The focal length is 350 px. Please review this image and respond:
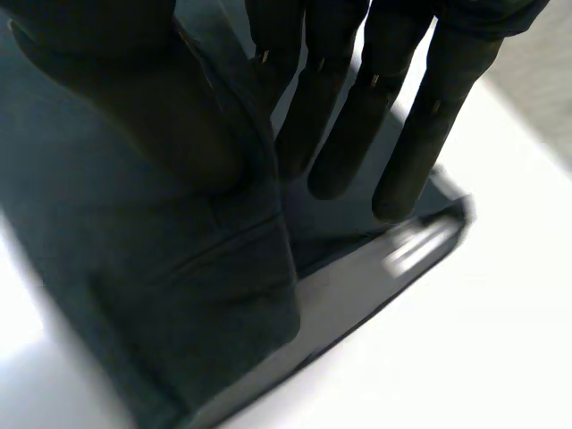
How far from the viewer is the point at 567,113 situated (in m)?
0.530

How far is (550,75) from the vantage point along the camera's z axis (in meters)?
0.533

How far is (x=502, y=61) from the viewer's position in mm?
573

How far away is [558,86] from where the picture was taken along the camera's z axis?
0.530 meters

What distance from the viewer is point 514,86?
1.877ft
